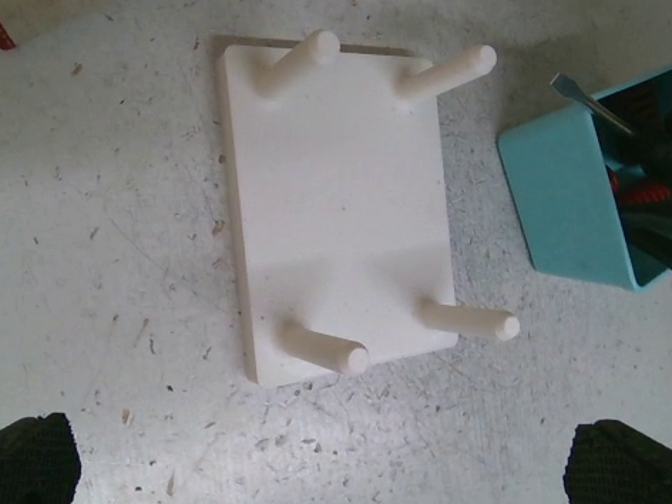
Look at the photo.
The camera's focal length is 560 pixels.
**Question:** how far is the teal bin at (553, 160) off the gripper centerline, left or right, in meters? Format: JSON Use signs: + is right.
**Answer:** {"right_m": 0.124}

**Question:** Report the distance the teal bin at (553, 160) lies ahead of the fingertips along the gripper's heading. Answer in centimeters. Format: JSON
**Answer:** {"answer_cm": 23.0}

